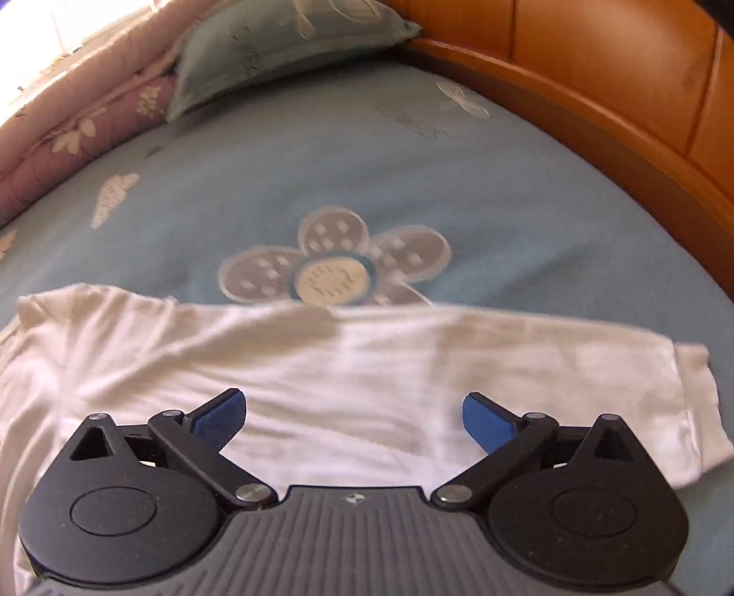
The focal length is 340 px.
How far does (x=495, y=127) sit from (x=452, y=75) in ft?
0.602

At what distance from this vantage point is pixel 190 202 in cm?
29.8

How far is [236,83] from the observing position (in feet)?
1.373

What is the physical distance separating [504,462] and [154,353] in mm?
216

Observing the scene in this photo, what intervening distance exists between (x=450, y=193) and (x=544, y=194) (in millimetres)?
86

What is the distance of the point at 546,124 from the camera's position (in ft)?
1.029

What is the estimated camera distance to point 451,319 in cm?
18.8

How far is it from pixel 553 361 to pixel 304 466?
139mm

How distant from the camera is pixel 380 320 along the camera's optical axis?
0.641 feet

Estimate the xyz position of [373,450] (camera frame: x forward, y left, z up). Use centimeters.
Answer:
(15.0, -0.7, -6.3)

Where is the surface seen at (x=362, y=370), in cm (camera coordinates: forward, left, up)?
(17.8, -0.2, -2.9)

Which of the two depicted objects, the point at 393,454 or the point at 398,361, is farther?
the point at 398,361

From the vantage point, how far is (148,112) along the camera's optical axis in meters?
0.471

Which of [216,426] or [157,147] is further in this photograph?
[157,147]

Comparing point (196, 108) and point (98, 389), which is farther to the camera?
point (196, 108)

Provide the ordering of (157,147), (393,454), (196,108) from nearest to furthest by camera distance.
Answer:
1. (393,454)
2. (157,147)
3. (196,108)

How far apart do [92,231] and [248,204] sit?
0.726 ft

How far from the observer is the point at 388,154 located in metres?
0.304

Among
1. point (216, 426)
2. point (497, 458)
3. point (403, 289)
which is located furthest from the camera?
point (403, 289)

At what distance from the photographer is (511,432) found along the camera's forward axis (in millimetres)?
91

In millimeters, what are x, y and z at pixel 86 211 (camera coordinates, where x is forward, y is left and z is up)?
(343, 379, 145)

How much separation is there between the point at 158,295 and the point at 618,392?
0.315m

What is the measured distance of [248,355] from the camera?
192mm
